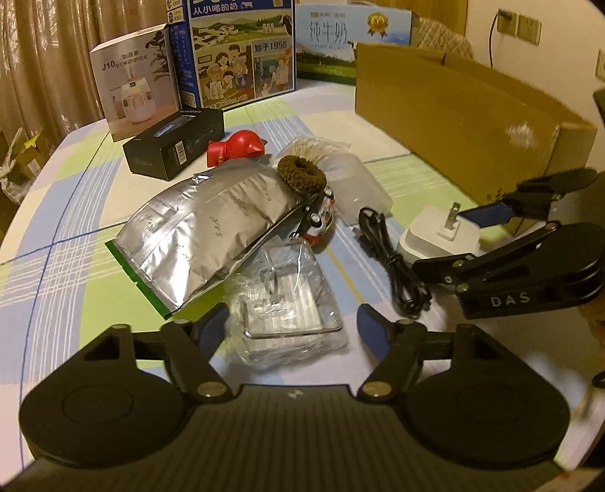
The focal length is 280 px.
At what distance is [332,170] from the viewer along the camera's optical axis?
293 mm

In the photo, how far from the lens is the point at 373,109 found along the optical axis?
40.0 centimetres

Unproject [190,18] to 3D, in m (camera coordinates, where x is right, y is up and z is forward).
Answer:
(-0.165, 0.348, 0.319)

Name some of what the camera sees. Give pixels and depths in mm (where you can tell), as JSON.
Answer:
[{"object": "clear plastic packet", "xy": [287, 303]}, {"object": "charger", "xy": [435, 237], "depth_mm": 191}, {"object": "red toy", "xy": [238, 148], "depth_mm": 295}, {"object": "silver foil bag", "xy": [212, 223], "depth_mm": 185}]

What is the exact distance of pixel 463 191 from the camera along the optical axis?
28.9 cm

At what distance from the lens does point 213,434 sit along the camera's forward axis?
4.5 centimetres

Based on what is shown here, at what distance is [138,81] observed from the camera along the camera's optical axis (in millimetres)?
363

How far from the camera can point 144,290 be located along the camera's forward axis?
15.7 centimetres

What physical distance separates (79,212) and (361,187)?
0.34 meters

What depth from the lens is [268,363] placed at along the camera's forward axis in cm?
15.6

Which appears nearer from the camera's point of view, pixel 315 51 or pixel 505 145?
pixel 505 145

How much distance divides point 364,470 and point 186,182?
214 millimetres

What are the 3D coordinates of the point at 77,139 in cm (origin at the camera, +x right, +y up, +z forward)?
(-48.8, 22.5, 46.4)

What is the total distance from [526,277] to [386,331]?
7.5cm

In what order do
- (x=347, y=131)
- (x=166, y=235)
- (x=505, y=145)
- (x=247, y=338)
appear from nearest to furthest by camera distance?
(x=247, y=338)
(x=166, y=235)
(x=505, y=145)
(x=347, y=131)

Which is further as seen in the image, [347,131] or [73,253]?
[347,131]

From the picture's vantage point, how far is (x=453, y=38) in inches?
25.41

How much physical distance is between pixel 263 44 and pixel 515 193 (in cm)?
47.9
